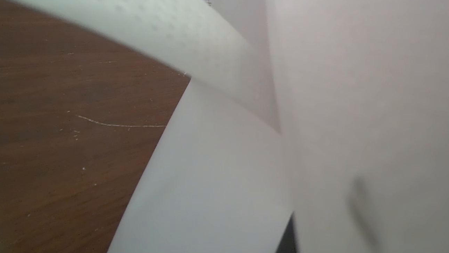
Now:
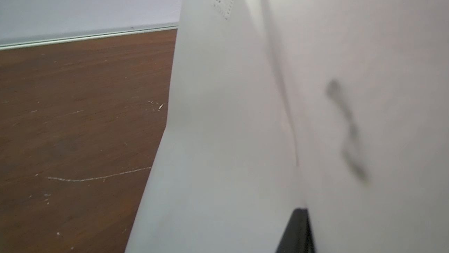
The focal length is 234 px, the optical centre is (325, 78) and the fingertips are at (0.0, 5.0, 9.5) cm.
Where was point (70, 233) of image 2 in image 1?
[94, 170]
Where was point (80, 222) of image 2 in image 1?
[104, 163]
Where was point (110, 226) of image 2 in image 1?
[131, 171]
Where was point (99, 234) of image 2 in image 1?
[120, 177]
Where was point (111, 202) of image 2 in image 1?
[133, 150]
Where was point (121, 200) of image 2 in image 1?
[142, 151]
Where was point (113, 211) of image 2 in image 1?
[134, 159]
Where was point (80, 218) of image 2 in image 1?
[104, 159]
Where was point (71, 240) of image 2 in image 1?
[94, 177]
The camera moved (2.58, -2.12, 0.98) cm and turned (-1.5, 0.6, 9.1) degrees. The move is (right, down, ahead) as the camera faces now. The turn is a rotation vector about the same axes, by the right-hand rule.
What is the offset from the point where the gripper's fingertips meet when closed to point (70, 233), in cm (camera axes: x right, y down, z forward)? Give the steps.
Same point in image 1: (94, 170)
Lens distortion: small
With the camera's turn undone = (94, 170) rotated by (1.5, -0.6, -9.1) degrees = (109, 199)
Shift in x = 109 - 70 = 39 px
Pixels from centre = 109 - 325 = -216 px
Depth = (focal length · move right - pixels from centre · move ahead) / shift = (234 · 2.58 - (-216) · 0.98) / 39 = (603.72 - (-211.68)) / 39 = 815.4 / 39 = 20.9 cm
Right of the camera ≈ -23.0 cm
Down from the camera ≈ 12.9 cm
From the fingertips = (right, down, depth) - fingertips = (-23.0, 12.9, 20.9) - (0.0, 5.0, 9.5) = (-23.0, 7.9, 11.4) cm
If I closed now, would that point be between the fingertips? no
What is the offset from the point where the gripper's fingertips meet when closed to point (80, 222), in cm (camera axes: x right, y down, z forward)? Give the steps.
Same point in image 1: (104, 163)
Lens distortion: small
With the camera's turn undone = (104, 163) rotated by (1.5, -0.6, -9.1) degrees = (118, 191)
Shift in x = 118 - 80 = 38 px
Pixels from centre = 118 - 325 = -207 px
Depth = (focal length · move right - pixels from centre · move ahead) / shift = (234 · 2.58 - (-207) · 0.98) / 38 = (603.72 - (-202.86)) / 38 = 806.58 / 38 = 21.2 cm
Right of the camera ≈ -22.5 cm
Down from the camera ≈ 12.2 cm
From the fingertips = (right, down, depth) - fingertips = (-22.5, 12.2, 21.2) - (0.0, 5.0, 9.5) = (-22.5, 7.2, 11.7) cm
If I closed now, would that point be between the fingertips? no
